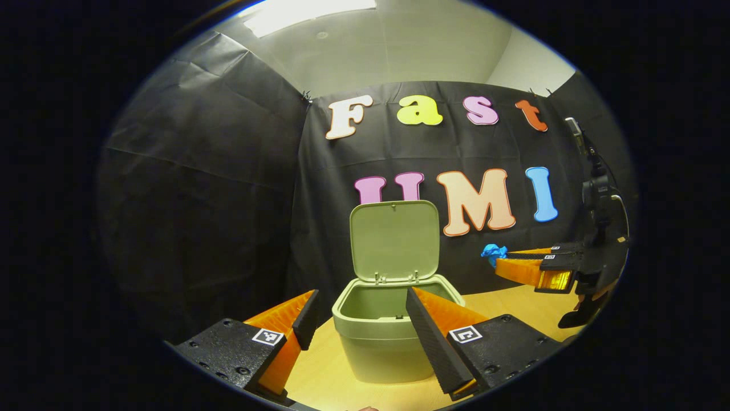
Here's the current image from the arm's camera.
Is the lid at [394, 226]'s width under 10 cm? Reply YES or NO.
NO
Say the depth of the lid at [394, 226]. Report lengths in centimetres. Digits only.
37.3
